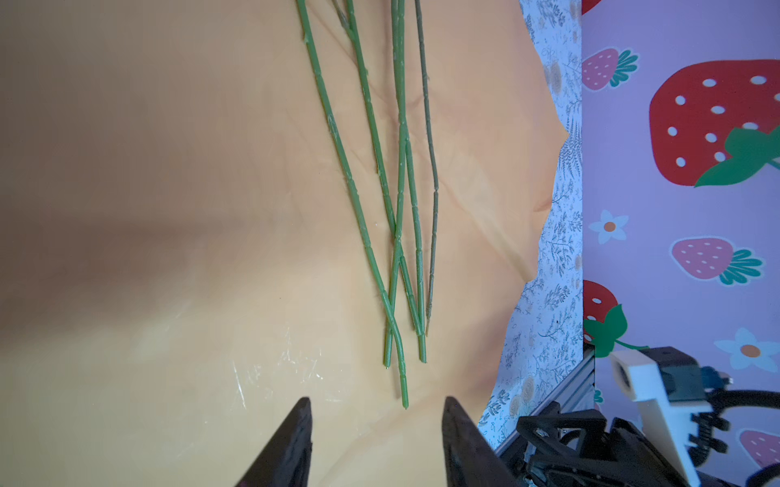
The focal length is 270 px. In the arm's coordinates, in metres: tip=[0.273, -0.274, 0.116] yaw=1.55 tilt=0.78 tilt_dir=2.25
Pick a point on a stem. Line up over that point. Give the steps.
Stem: pixel (402, 364)
Where the gripper would land: (276, 339)
Gap right in the picture ≈ 0.105 m
Gap up in the picture ≈ -0.038 m
Picture right, in the arm's axes = (cos(yaw), sin(yaw)) = (cos(1.55), sin(1.55)) = (0.021, 1.000)
Picture up, in the arm's axes = (-sin(yaw), cos(yaw)) = (-1.000, 0.021)
Move = gap right × picture right + gap up × picture up = 0.105 × (0.021, 1.000) + (-0.038) × (-1.000, 0.021) = (0.040, 0.104) m
Target = tip + move = (0.273, -0.274) + (0.040, 0.104) = (0.313, -0.170) m
Length of the move = √(0.040² + 0.104²) = 0.111 m
Lined up to begin with (within 0.02 m)? 0.111 ≥ 0.02, so no
